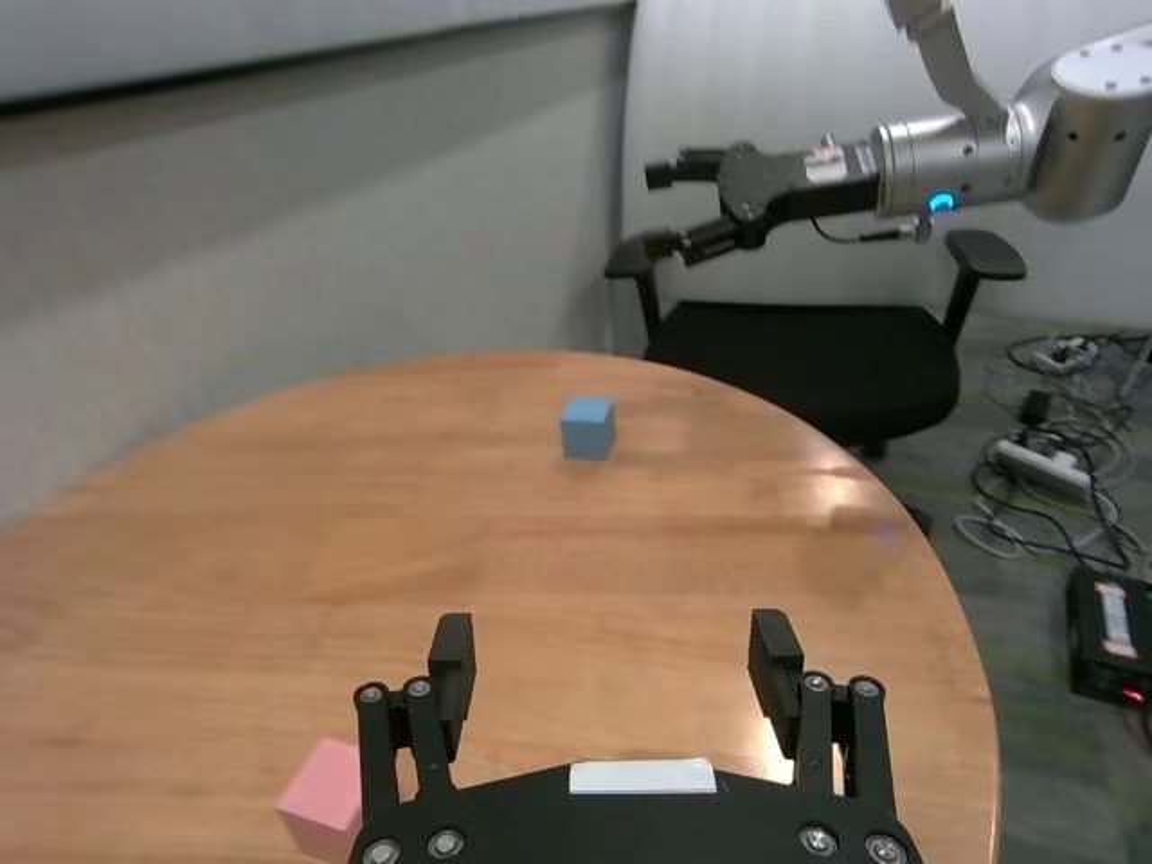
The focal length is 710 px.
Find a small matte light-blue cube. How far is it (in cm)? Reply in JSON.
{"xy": [589, 414], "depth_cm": 46.1}
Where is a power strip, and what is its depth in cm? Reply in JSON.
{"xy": [1057, 472], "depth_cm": 147.5}
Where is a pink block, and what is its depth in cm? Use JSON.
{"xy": [317, 809], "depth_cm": 24.9}
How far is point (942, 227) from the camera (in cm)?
128.7
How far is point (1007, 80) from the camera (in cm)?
112.0
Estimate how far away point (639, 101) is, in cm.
133.6
